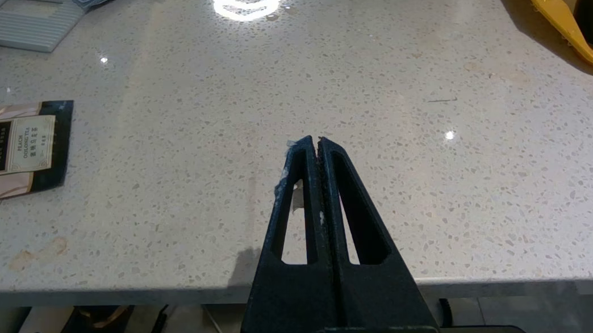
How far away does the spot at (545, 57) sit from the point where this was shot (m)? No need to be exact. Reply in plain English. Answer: It's about 0.35 m away.
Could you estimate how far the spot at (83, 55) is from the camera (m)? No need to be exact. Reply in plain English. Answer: About 0.37 m from the camera.
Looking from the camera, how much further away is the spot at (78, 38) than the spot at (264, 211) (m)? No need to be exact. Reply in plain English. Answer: The spot at (78, 38) sits 0.12 m further back.
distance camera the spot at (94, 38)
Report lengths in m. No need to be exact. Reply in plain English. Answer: The camera is 0.39 m from the spot at (94, 38).
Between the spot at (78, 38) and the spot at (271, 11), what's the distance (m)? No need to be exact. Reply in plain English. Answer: Close to 0.21 m.
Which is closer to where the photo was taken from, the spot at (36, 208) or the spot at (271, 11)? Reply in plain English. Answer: The closer one is the spot at (36, 208).
